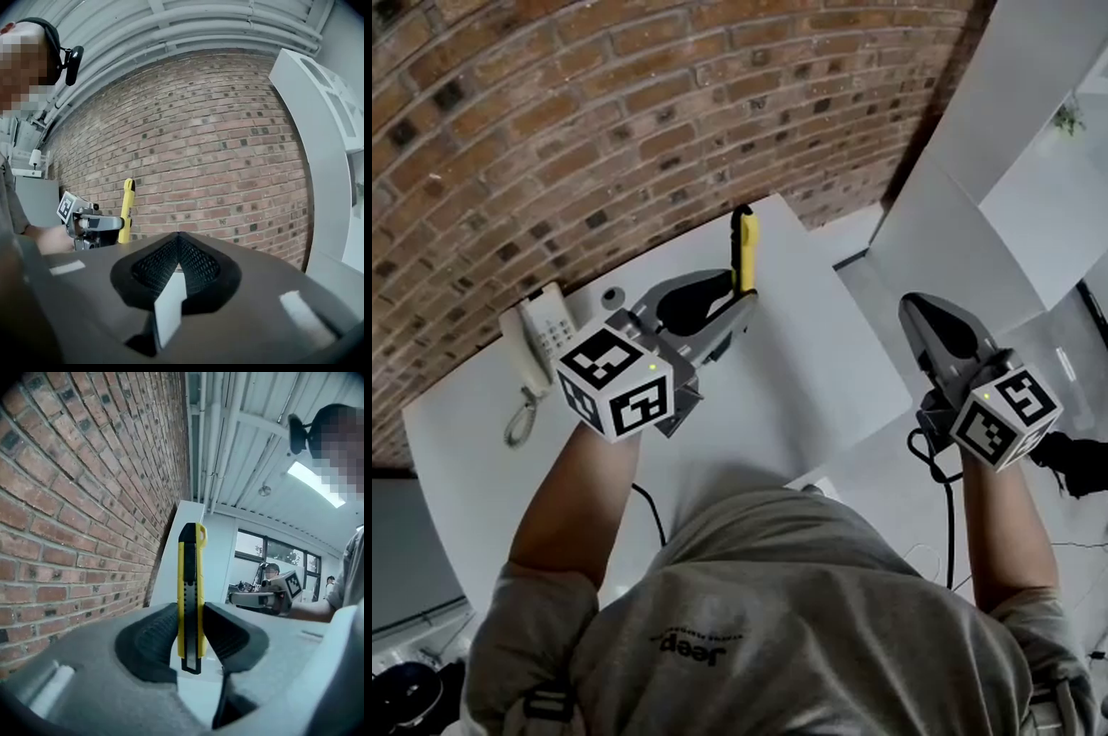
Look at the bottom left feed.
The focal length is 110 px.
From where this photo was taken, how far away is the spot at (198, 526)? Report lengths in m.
0.120 m.

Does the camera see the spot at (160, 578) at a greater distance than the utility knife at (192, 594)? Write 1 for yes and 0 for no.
1

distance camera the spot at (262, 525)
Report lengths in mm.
2150 mm.

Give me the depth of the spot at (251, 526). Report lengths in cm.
227.4 cm.

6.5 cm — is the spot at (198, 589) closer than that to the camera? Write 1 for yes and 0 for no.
0

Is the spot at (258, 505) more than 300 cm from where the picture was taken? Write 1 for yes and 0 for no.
0

